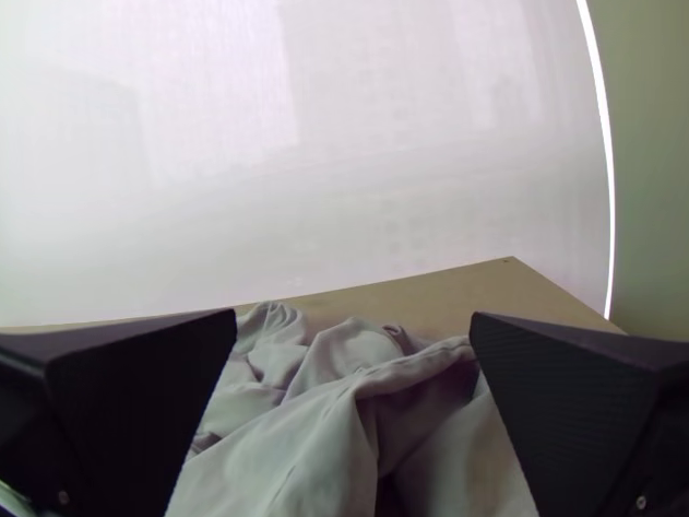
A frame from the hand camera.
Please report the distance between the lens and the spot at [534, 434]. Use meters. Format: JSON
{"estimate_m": 0.068}

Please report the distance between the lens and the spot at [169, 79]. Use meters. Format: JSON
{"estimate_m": 0.515}

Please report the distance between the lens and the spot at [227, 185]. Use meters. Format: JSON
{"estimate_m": 0.562}

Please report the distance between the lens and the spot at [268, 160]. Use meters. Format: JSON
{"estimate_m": 0.555}

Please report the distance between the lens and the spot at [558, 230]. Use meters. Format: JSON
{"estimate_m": 0.606}

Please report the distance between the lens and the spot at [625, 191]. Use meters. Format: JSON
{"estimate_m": 0.598}

